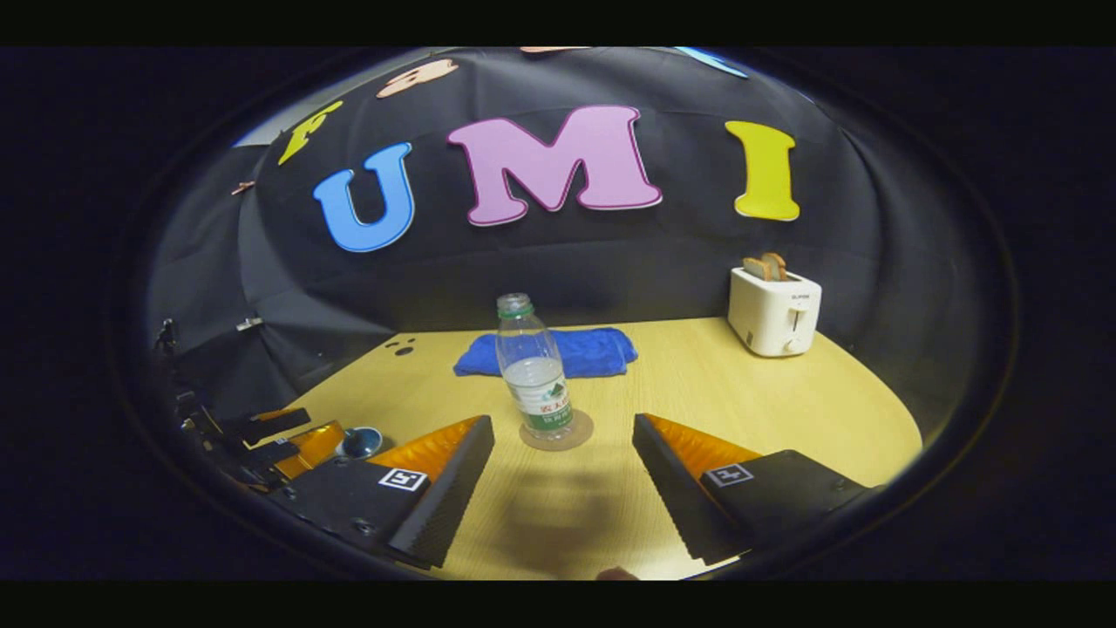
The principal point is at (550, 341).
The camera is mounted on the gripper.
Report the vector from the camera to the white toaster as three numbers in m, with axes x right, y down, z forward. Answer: 0.384, -0.068, 0.381
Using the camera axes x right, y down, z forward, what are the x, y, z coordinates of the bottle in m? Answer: -0.020, 0.019, 0.276
